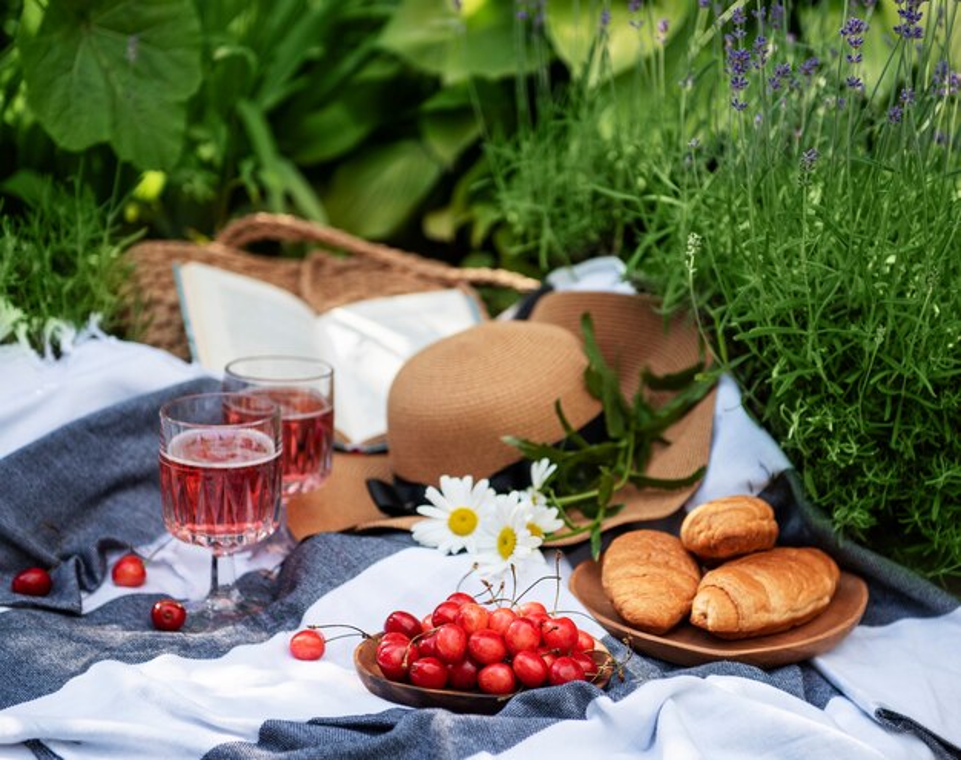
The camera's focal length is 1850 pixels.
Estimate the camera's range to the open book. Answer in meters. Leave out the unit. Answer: 1.75
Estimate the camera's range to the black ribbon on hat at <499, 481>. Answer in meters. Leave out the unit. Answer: 1.48
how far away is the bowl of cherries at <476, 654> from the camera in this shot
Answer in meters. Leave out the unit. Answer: 1.22
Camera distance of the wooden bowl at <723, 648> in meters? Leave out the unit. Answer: 1.28
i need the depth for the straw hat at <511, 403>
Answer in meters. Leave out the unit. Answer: 1.47
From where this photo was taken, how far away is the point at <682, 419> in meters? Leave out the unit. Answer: 1.49
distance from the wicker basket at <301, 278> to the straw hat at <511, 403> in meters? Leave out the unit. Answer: 0.47
